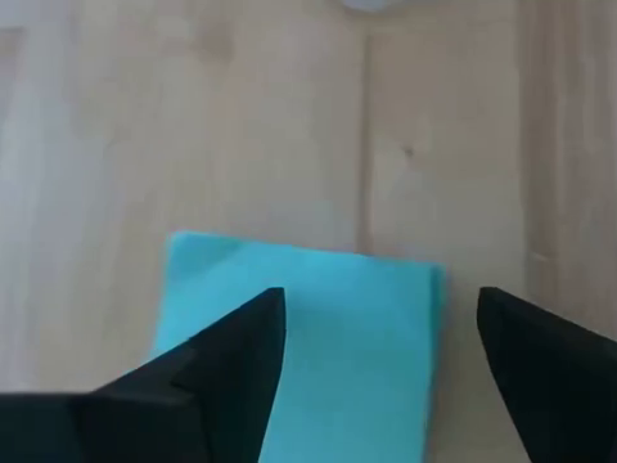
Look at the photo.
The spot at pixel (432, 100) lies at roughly 12.4 cm from the camera.
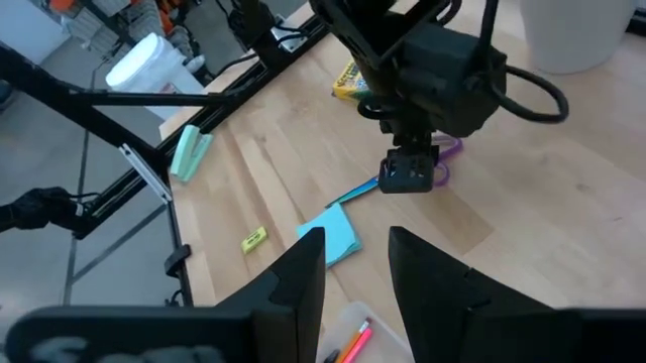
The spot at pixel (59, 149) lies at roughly 352.1 cm from the camera.
